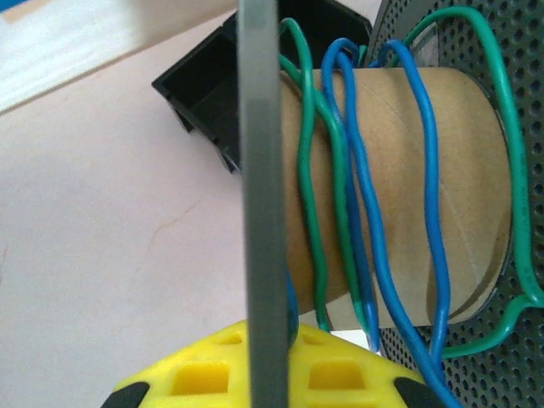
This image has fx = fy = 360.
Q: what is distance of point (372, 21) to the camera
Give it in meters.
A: 0.529
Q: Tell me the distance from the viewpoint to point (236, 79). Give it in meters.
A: 0.519
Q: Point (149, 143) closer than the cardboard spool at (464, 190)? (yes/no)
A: No.
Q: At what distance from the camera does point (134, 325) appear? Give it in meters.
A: 0.422
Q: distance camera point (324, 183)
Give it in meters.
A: 0.095
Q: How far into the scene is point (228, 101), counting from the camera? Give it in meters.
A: 0.510
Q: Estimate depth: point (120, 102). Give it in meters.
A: 0.534
